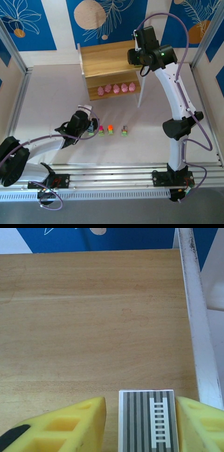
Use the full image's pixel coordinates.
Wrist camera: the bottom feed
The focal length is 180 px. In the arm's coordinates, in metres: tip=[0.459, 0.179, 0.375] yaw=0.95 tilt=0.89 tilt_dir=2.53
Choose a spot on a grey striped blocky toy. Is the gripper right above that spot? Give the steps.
Grey striped blocky toy: at (146, 419)
Going straight down, the gripper lands at: (139, 405)
Error right in the picture ≈ 0.004 m
Error up in the picture ≈ -0.007 m
Picture right, in the arm's axes = (cos(yaw), sin(yaw)) = (cos(0.95), sin(0.95)) = (0.582, 0.813)
Picture up, in the arm's axes = (-sin(yaw), cos(yaw)) = (-0.813, 0.582)
Move = error right * picture right + error up * picture up = 0.004 * (0.582, 0.813) + (-0.007) * (-0.813, 0.582) = (0.008, -0.001) m
Goal = tip + move = (0.459, 0.179) + (0.008, -0.001) = (0.467, 0.178) m
Distance to move = sqrt(0.008^2 + (-0.001)^2) = 0.008 m
Lined up (within 0.02 m)? 0.008 < 0.02, so yes
